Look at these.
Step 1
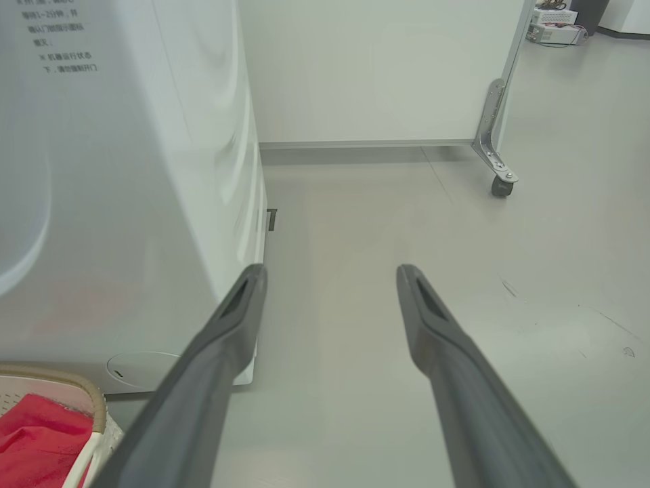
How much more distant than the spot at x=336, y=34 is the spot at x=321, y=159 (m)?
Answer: About 0.275 m
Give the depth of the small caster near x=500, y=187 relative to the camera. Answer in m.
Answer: About 0.826 m
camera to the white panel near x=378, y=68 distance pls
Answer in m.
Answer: About 0.800 m
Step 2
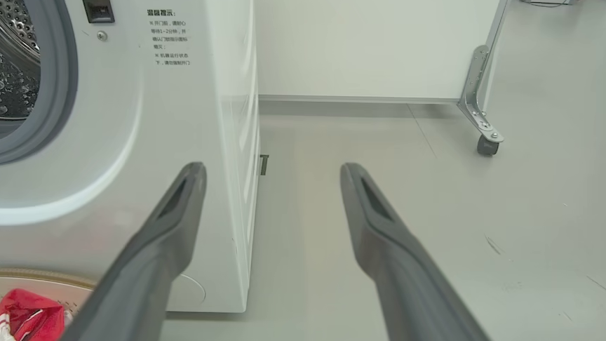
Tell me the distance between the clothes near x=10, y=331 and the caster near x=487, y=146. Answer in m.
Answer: About 1.020 m
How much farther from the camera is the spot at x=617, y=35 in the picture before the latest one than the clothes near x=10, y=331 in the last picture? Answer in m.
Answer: 2.237 m
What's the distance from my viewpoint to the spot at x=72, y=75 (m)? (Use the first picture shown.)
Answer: About 0.188 m
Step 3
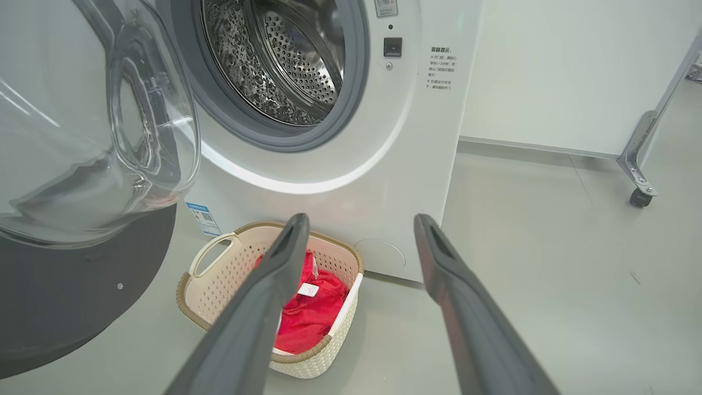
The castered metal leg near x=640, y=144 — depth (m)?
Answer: About 0.798 m
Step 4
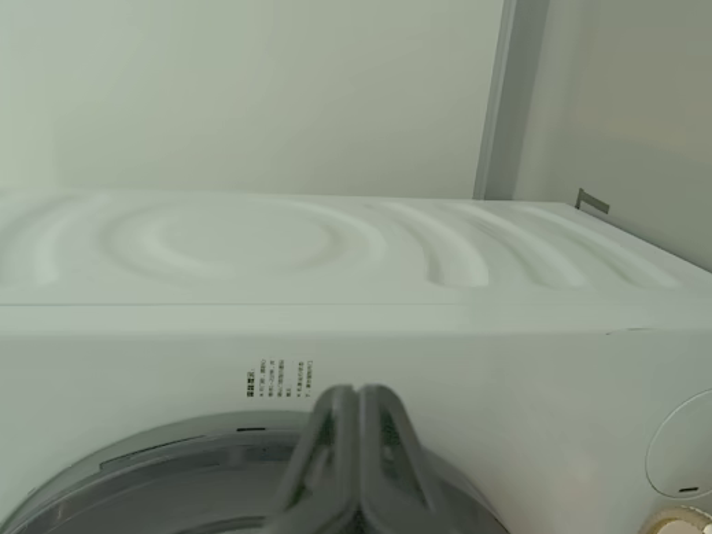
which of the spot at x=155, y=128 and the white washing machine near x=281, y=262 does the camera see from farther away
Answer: The spot at x=155, y=128
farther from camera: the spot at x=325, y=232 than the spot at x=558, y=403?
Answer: Yes
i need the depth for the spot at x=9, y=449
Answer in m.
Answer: About 0.456 m
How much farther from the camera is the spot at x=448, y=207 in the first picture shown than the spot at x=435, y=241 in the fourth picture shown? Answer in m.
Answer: 0.155 m
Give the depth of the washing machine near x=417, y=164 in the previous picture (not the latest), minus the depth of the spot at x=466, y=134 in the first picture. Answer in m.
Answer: -0.522 m
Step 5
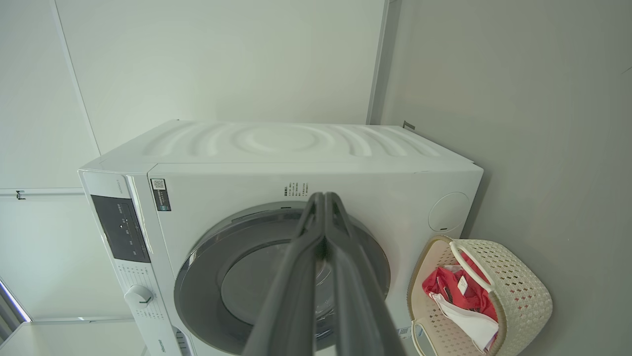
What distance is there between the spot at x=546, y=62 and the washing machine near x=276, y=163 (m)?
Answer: About 0.501 m
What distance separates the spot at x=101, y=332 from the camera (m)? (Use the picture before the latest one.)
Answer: About 0.446 m
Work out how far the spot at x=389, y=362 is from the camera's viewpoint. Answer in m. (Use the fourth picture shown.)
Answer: About 0.466 m
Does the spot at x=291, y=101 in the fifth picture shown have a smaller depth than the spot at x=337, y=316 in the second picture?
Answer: No
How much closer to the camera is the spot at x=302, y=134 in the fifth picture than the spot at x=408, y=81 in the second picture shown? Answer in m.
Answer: 0.315 m
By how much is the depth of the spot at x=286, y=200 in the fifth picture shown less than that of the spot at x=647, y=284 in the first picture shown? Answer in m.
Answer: 0.138 m
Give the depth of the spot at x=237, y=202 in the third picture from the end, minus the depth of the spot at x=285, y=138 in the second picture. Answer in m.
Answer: -0.416 m
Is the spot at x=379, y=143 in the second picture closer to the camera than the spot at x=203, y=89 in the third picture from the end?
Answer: No
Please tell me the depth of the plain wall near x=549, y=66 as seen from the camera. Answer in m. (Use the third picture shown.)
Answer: About 0.768 m
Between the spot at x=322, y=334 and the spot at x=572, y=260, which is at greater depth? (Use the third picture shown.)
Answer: The spot at x=572, y=260
